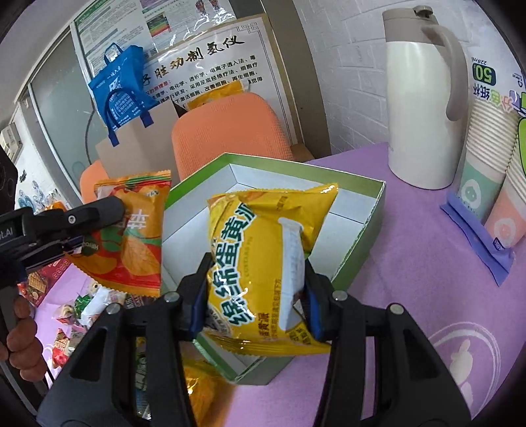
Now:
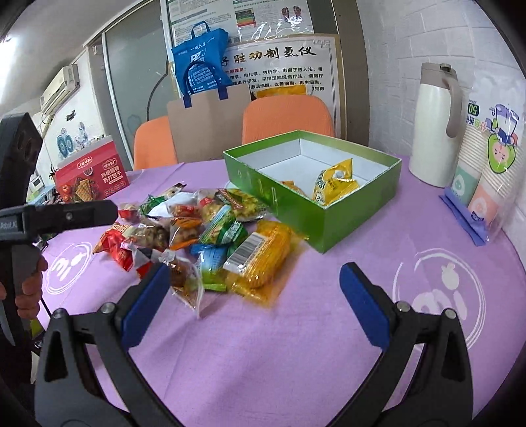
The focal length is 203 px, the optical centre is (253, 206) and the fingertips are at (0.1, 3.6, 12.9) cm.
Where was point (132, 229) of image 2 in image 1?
[71, 345]
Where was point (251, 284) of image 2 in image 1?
out of view
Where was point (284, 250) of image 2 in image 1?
[206, 398]
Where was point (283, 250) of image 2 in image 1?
[204, 400]
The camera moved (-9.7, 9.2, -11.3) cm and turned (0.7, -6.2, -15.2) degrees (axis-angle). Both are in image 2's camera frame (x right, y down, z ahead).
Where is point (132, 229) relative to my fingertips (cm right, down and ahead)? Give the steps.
Match in image 1: (71, 345)
Lens distortion: too large to triangulate
Estimated depth: about 28.6 cm
Right of the camera: about -19.6 cm
Down from the camera: about 3.7 cm
From the fingertips = (right, down, depth) - fingertips = (-19.6, 3.7, 28.6) - (0.1, 3.6, 12.9) = (-19.7, 0.1, 15.7) cm
If I closed now, would that point be between the fingertips? no
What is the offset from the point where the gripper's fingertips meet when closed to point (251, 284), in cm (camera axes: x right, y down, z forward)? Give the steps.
Match in image 1: out of view, so can't triangulate
Estimated depth: about 17.8 cm
Right of the camera: about -0.1 cm
Down from the camera: about 7.2 cm
From the fingertips = (right, down, depth) - fingertips = (-0.1, 7.2, 17.8) - (0.1, 3.6, 12.9) = (-0.2, 3.6, 4.9) cm
If I closed now, would that point be between the fingertips? no
